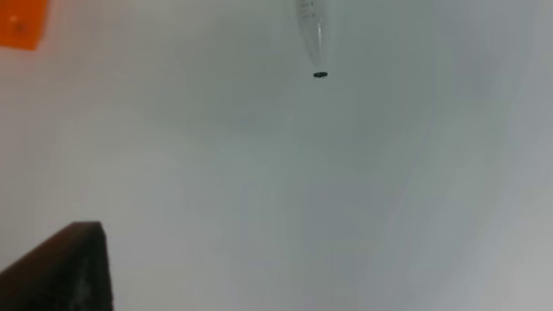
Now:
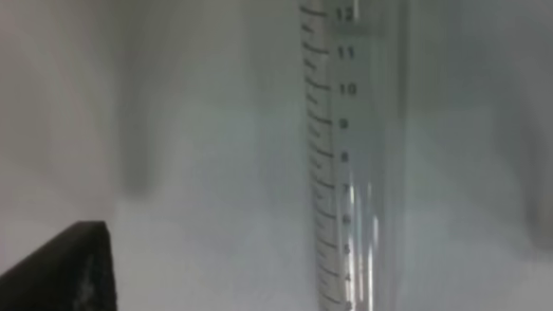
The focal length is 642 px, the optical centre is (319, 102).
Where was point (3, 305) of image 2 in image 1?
on the gripper
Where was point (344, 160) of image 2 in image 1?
out of view
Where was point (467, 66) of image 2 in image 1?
out of view
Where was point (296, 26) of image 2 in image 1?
out of view
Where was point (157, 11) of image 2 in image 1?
out of view
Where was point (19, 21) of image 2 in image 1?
out of view
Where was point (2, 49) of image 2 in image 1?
out of view
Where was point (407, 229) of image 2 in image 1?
[334, 11]
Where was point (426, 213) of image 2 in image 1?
[341, 3]
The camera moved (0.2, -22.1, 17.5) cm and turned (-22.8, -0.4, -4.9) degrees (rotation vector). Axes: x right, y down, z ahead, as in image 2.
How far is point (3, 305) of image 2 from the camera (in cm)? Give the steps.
In image 1: it moves with the camera, so can't triangulate
Estimated depth ~ 8.7 cm
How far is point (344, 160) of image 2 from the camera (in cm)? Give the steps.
In image 1: out of view, so can't triangulate
Estimated depth ~ 14.3 cm
